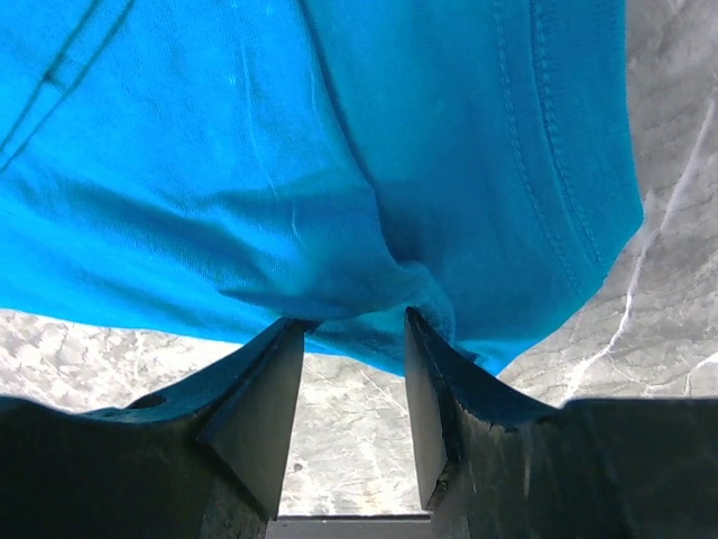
Give the along-axis distance from the fingertip plane to the cloth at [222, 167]. Answer in a sentence.
That'd be 2.0 centimeters.
State whether the cloth appears left or right of the gripper. Tell me briefly.
Easy: left.
